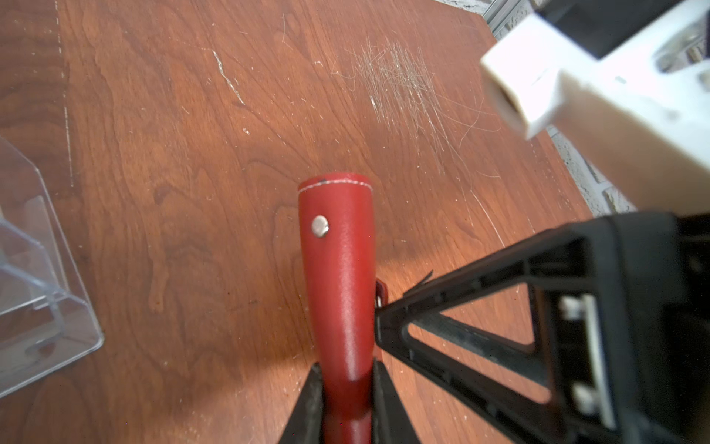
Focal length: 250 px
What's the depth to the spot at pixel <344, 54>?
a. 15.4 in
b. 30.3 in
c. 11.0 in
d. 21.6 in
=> c. 11.0 in
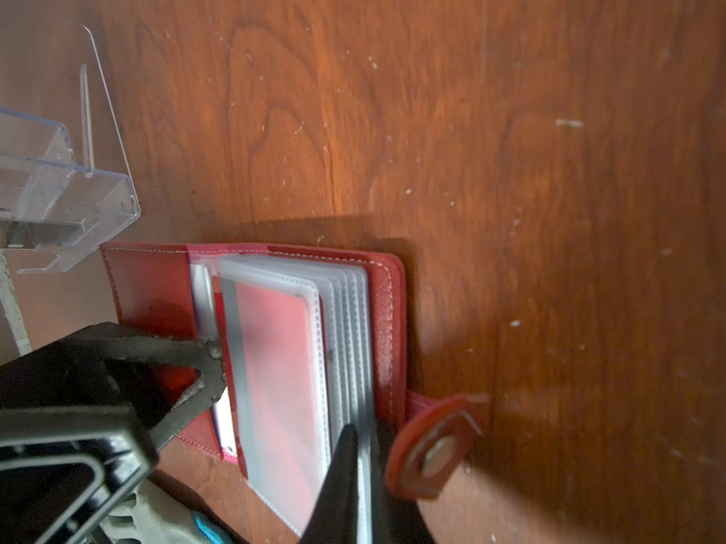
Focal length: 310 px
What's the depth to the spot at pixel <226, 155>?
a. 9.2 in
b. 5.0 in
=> b. 5.0 in
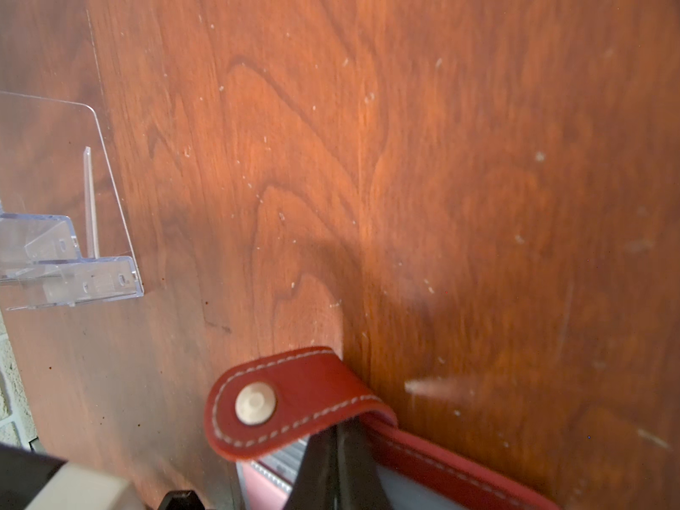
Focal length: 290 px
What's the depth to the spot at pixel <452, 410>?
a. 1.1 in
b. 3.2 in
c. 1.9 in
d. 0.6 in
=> b. 3.2 in
